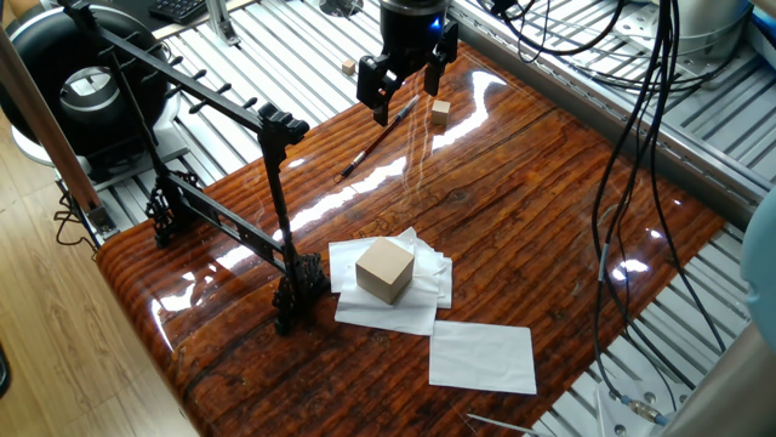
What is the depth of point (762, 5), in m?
0.36
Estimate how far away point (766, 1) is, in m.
0.35
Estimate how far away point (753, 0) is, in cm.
36.8
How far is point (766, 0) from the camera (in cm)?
35.4
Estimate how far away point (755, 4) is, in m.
0.37
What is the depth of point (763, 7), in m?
0.36
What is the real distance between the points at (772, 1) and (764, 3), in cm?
0.8
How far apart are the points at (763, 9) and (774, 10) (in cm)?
1.2
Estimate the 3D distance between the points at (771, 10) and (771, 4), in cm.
0.7
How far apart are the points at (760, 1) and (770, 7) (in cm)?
0.8
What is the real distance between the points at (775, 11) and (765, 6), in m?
0.008
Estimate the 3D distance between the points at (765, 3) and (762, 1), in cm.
0.3
